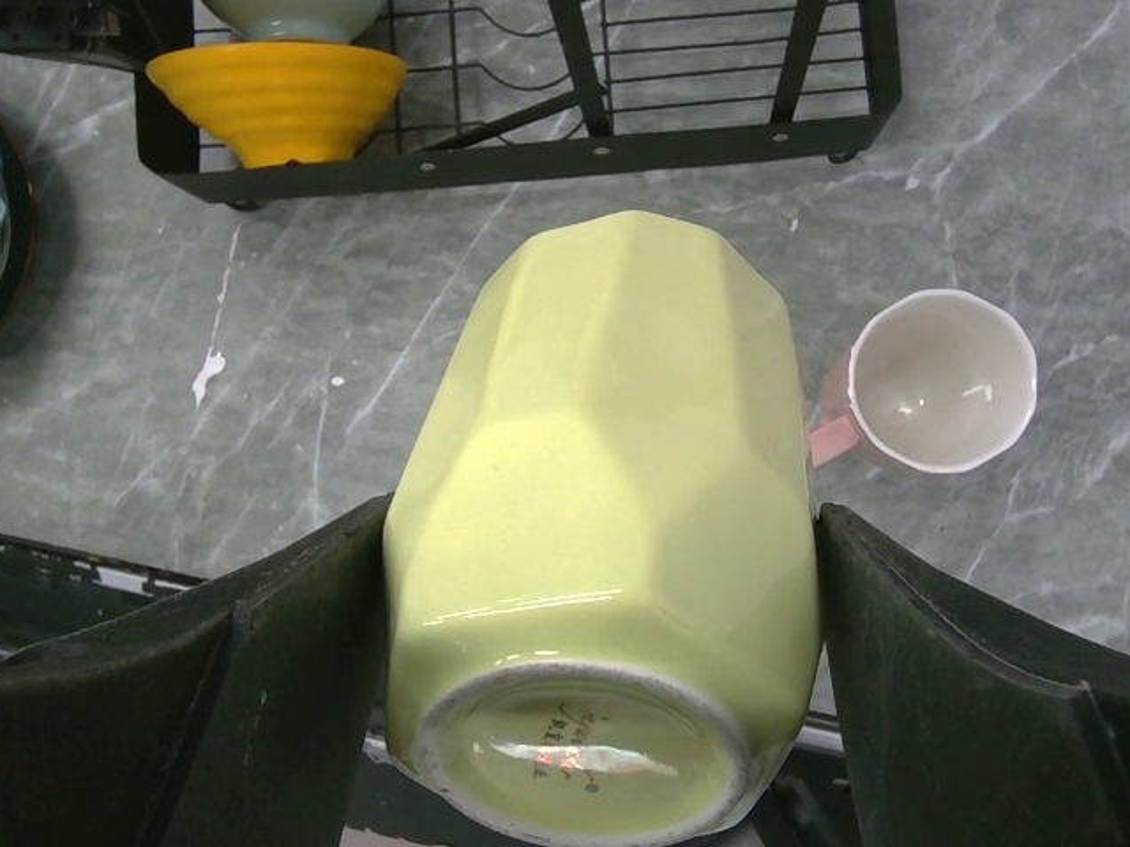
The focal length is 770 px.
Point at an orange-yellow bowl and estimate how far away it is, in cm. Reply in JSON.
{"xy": [288, 97], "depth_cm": 37.9}
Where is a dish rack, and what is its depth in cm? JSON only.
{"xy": [588, 69], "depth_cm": 33.7}
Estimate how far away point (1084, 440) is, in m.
0.44
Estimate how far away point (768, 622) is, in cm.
10.7
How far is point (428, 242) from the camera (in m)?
0.47
